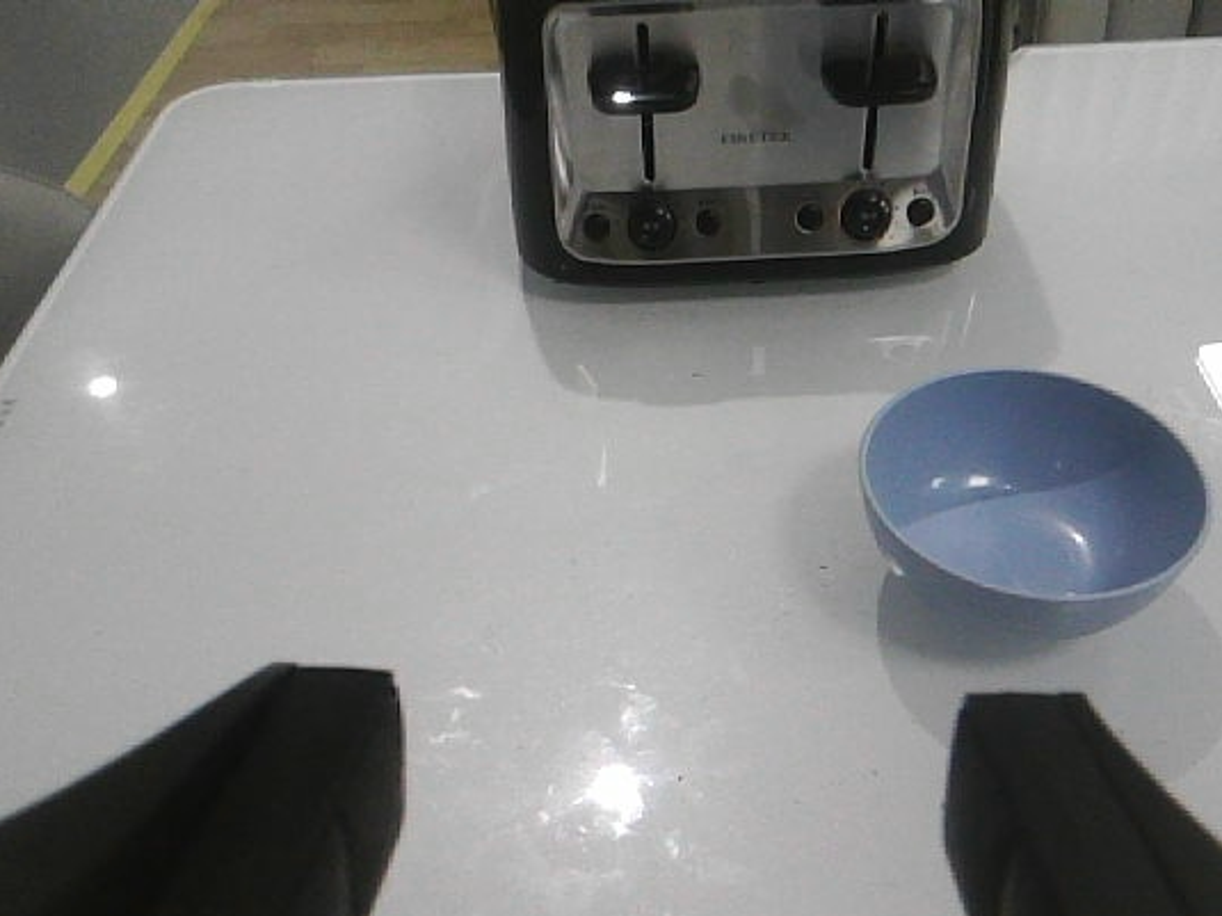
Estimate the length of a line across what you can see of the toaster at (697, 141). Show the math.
True span ~ 25.9 cm
Endpoints: (508, 141), (997, 141)
Apparent span = 997 - 508 = 489 px
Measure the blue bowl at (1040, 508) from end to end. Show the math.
True span ~ 13.1 cm
Endpoints: (862, 468), (1203, 534)
Apparent span = sqrt((1203 - 862)**2 + (534 - 468)**2) = 347 px
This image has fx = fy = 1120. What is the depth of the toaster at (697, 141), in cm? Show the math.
Depth = focal length * true span / apparent span = 1120 * 25.9 / 489 = 59.3 cm
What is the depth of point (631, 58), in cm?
55.1
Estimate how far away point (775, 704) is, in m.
0.440
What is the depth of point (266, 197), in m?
0.740
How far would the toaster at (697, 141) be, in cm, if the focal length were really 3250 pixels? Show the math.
Depth = focal length * true span / apparent span = 3250 * 25.9 / 489 = 172.1 cm
